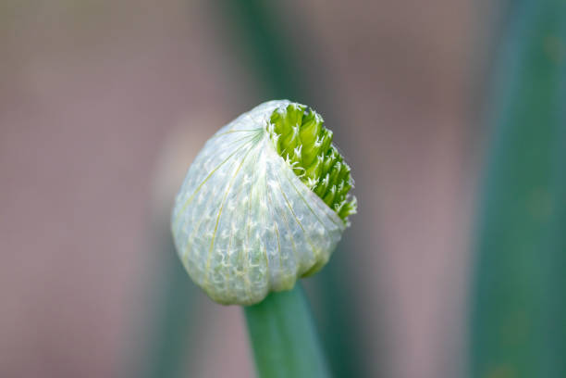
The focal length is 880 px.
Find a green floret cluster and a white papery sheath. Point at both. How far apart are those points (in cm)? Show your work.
Green floret cluster: pixel (313, 156), depth ≈ 14.0 cm
White papery sheath: pixel (250, 215), depth ≈ 13.7 cm
Offset in the image plane ≈ 1.4 cm
Depth offset = 14.0 - 13.7 = 0.3 cm
Distance = √(offset in the image plane² + depth offset²) = √(1.4² + 0.3²) = 1.4 cm
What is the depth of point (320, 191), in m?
0.14
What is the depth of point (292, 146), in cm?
14.1
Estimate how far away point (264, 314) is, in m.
0.15
